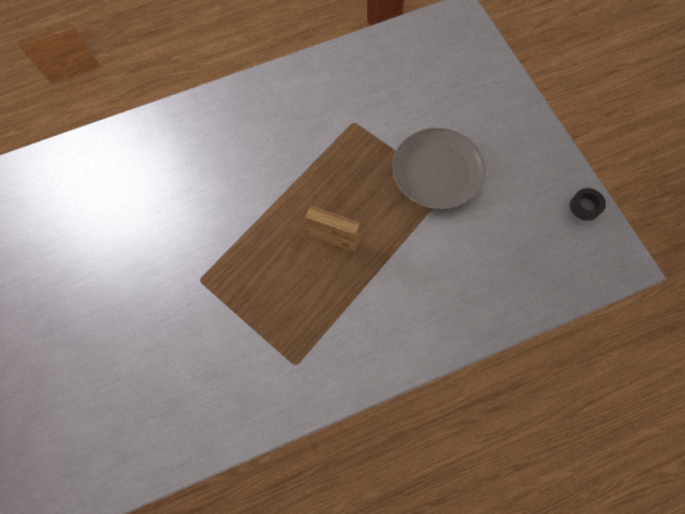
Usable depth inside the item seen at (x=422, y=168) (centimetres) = 1.5
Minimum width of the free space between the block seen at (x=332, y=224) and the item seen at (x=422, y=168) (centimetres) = 10.9
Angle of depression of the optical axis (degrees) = 70
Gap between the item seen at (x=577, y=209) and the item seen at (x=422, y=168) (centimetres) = 15.0
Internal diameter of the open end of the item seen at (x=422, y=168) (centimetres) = 15.5
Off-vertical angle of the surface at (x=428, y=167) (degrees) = 90
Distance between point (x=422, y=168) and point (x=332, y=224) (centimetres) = 21.9
